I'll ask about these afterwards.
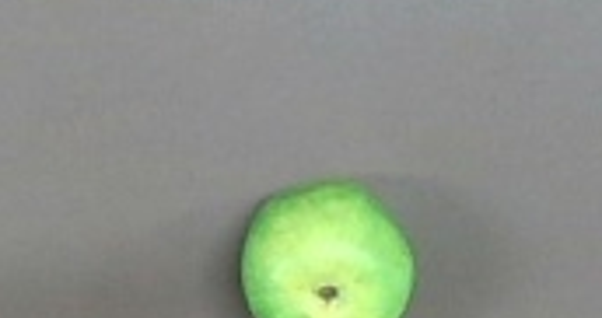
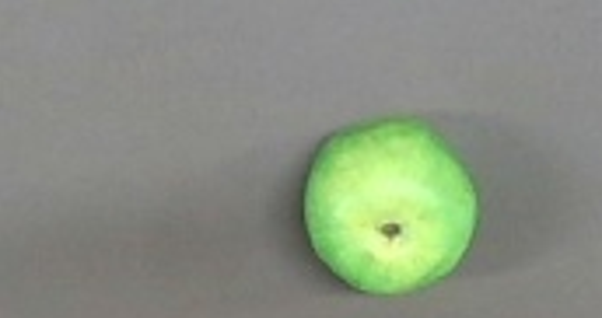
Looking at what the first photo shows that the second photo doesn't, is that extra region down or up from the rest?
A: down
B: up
B
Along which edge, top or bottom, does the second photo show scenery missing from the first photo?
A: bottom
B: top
A
